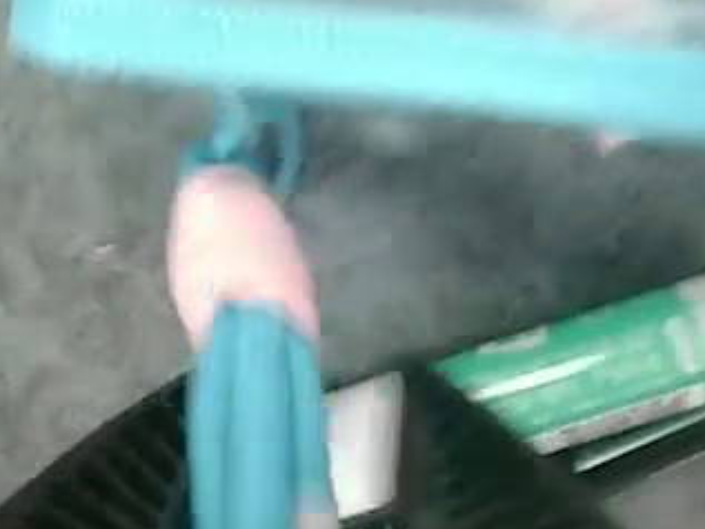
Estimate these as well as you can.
The spot at (630, 387) sits 0.154 meters from the camera.
The distance from the camera to the spot at (352, 474) is 0.161 meters.
From the lens, the spot at (167, 430) is about 0.116 meters away.
The spot at (670, 285) appears at a camera distance of 0.158 meters.
